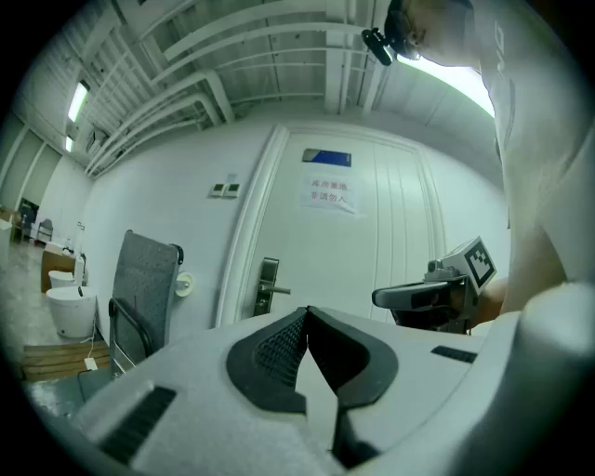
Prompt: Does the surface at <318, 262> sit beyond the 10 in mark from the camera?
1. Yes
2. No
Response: 1

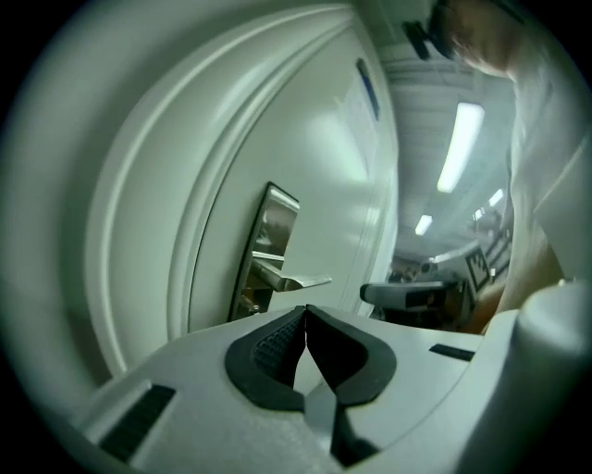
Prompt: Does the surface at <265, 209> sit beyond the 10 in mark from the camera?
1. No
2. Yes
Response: 1

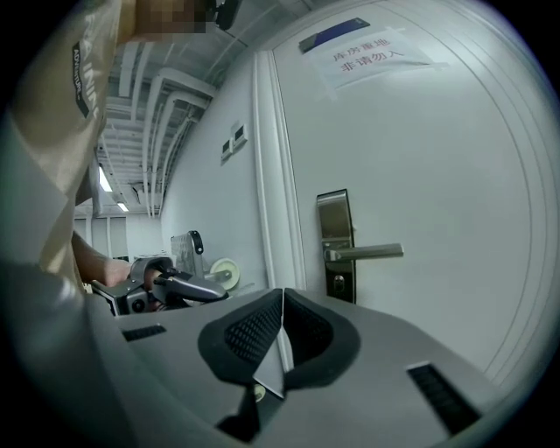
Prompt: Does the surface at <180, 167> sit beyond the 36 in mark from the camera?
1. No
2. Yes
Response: 2

